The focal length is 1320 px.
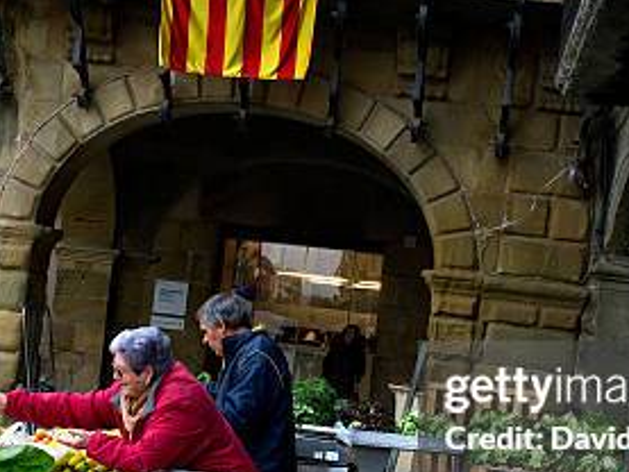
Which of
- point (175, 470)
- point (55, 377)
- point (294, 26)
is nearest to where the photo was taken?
point (175, 470)

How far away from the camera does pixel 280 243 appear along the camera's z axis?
19.3 meters

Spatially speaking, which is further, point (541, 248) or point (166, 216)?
point (166, 216)

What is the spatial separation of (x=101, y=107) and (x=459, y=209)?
3.46 m

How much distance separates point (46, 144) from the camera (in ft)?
40.5

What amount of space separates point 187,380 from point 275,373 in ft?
3.07

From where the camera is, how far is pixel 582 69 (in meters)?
9.54

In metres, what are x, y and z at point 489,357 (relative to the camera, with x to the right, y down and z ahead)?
(1.56, 1.08, 11.81)

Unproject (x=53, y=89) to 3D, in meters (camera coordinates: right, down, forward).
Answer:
(-2.45, -1.38, 12.43)

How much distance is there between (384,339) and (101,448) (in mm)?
12836

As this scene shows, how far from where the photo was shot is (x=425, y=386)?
1157 cm

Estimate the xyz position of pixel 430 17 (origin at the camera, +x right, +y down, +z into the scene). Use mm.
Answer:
(1023, -1937, 11759)

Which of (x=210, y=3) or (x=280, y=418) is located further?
(x=210, y=3)

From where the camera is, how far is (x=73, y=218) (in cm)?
1679

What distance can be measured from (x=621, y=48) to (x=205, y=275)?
929 cm

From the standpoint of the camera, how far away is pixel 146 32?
12.3m

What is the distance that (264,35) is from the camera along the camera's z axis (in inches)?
448

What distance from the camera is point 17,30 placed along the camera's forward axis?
12454mm

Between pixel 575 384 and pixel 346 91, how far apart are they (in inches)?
132

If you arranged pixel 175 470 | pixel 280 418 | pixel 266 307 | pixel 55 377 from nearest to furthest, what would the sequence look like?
pixel 175 470
pixel 280 418
pixel 55 377
pixel 266 307

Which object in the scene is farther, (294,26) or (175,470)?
(294,26)

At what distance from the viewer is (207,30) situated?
37.4 feet

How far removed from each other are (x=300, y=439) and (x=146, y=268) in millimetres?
9386
